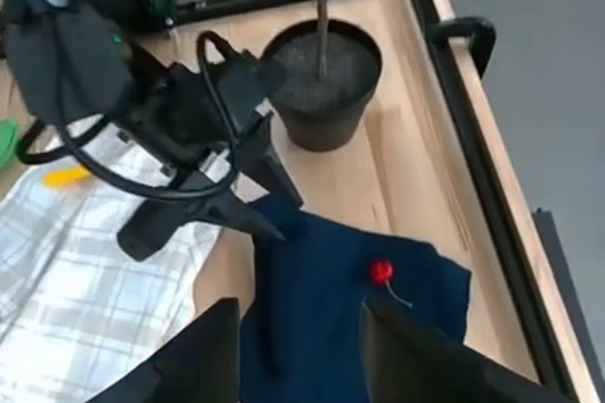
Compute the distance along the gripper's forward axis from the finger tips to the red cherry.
343 millimeters.
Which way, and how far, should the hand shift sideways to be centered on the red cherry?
Right 106 millimeters.
